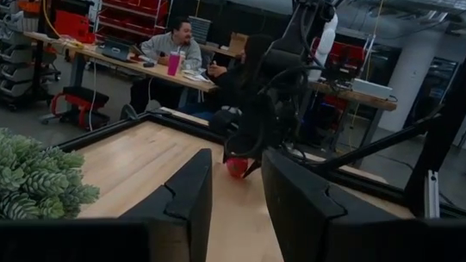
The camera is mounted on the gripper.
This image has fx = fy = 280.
TCP aim correction toward the bushy pale-green plant	left 177 millimetres; down 69 millimetres
the bushy pale-green plant distance along gripper axis	95 millimetres
